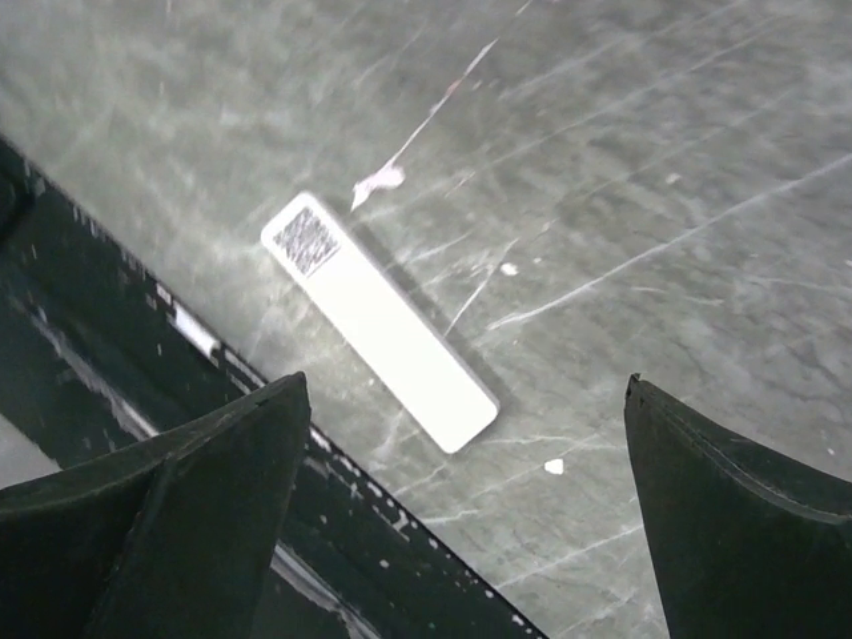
How wide does the hand have to open to take the square QR-style code? Tell me briefly.
Answer: 2.4 cm wide.
